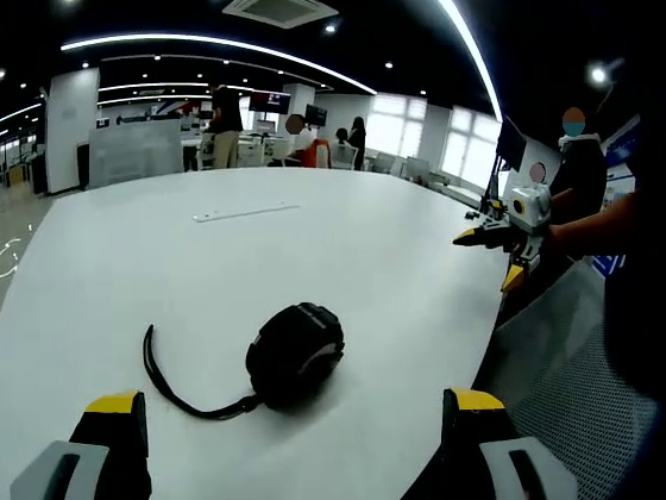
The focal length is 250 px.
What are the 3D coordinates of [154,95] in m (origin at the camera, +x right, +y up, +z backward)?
(-4.626, 4.372, -4.591)

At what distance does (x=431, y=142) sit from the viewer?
5.419m

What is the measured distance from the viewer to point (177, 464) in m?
0.110

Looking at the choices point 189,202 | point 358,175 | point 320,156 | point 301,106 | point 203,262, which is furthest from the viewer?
point 301,106

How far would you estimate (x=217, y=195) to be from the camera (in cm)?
67.8

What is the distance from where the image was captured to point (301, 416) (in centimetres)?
18.5

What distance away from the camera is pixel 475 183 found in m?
4.800

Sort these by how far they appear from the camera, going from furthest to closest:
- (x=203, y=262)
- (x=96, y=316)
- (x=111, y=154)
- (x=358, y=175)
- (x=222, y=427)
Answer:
(x=358, y=175) > (x=111, y=154) > (x=203, y=262) > (x=96, y=316) > (x=222, y=427)

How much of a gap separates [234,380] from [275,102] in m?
4.745

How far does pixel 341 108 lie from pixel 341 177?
6.641 meters

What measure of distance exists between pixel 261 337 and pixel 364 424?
12.4 centimetres

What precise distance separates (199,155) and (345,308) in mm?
3592

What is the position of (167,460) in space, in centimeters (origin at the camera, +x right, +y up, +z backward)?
(-12.4, -16.0, -11.0)

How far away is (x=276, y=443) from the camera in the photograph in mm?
155

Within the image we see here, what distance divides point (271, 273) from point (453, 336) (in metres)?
0.291

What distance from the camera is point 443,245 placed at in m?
0.667

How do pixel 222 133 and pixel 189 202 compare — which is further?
pixel 222 133

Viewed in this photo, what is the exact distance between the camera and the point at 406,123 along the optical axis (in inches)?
225.78

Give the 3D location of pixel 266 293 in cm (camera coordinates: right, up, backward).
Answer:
(-9.0, -5.9, -33.1)

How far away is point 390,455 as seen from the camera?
0.160m

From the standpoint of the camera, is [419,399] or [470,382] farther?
[470,382]

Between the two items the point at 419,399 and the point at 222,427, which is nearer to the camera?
the point at 222,427

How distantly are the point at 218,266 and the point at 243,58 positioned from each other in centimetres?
626.1
